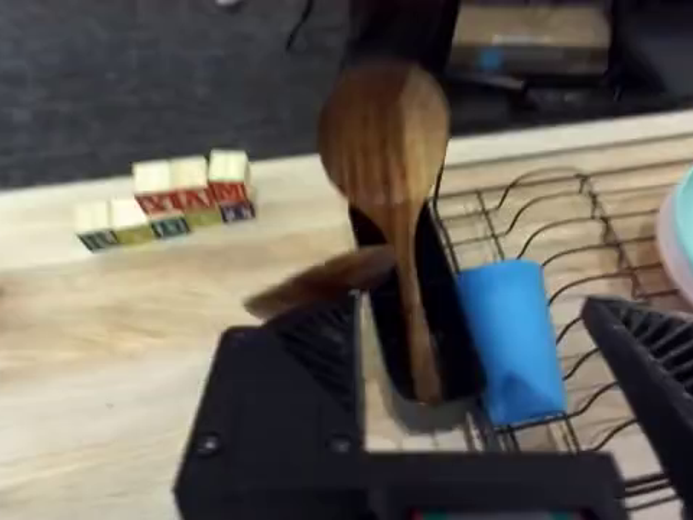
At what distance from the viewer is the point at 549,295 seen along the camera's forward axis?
453 millimetres

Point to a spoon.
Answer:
(387, 161)

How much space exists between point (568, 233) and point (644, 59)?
966 millimetres

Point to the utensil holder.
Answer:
[430, 306]

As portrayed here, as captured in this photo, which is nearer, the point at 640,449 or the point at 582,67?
the point at 640,449

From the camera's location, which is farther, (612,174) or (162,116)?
(162,116)

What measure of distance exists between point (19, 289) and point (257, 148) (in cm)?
125.8

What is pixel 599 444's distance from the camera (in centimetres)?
39.4

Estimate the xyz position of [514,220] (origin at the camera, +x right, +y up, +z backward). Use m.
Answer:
(0.156, 0.037, -0.484)

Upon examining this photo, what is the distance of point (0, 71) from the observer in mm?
1794

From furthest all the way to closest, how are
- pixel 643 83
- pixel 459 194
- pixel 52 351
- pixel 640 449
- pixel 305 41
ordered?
pixel 305 41 → pixel 643 83 → pixel 459 194 → pixel 52 351 → pixel 640 449

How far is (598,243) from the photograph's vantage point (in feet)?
1.564

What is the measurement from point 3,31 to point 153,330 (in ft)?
6.567

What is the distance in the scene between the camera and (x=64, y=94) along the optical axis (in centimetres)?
174.3

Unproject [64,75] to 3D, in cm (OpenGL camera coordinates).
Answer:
(-94.6, 61.7, -178.5)

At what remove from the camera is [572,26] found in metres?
1.763

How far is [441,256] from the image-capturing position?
331mm

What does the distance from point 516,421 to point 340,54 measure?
1.736 meters

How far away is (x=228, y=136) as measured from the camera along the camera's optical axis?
65.91 inches
